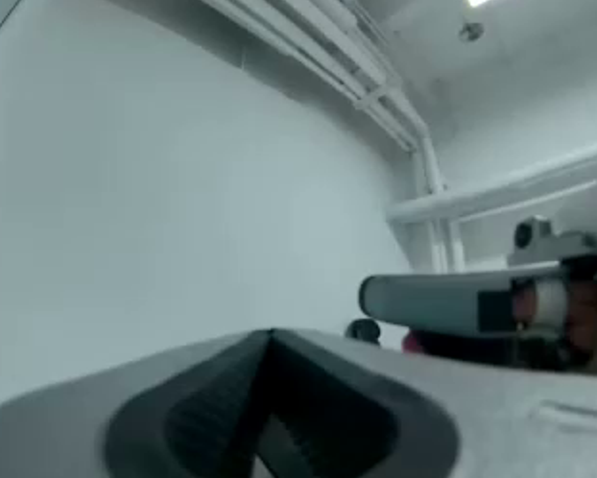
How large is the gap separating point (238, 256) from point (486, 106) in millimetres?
3201

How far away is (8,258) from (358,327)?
84.57 inches

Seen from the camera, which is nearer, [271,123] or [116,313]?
[116,313]

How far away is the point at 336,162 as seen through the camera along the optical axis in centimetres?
243.9

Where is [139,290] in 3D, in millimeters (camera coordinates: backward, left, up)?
(-1064, 630, -226)

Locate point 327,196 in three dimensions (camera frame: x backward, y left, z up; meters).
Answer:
(-2.231, -0.226, 0.322)

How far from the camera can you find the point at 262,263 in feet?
5.279

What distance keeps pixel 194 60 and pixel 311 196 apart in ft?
3.945

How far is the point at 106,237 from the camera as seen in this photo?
98.4 cm

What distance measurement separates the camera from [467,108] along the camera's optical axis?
9.748 feet

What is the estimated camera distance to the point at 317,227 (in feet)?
6.791

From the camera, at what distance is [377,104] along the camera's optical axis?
2.432 metres

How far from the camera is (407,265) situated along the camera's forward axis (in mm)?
3356

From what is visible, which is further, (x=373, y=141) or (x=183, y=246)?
(x=373, y=141)

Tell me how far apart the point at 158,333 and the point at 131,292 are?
0.204 m

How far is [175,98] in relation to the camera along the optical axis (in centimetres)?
128.6

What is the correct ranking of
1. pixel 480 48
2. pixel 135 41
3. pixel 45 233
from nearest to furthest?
pixel 45 233, pixel 135 41, pixel 480 48

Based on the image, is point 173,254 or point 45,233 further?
point 173,254

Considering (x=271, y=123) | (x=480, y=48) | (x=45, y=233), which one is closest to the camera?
(x=45, y=233)

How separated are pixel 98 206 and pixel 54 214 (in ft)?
0.572

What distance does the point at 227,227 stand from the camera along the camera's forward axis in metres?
1.456

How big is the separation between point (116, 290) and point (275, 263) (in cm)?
89.9

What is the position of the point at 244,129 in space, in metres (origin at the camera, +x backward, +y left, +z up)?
(-1.645, 0.318, 0.661)
